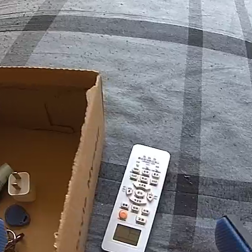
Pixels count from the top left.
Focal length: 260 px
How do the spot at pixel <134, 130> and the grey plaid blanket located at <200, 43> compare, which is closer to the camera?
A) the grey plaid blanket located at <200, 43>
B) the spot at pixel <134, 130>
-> B
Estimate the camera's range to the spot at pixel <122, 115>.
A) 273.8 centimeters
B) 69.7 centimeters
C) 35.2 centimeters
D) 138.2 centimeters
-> C
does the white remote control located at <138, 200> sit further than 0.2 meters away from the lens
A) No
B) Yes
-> B
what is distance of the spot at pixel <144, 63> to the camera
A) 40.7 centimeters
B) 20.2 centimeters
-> A
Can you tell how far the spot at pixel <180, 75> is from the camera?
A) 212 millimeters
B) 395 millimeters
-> B
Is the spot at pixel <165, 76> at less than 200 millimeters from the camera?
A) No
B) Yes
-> A
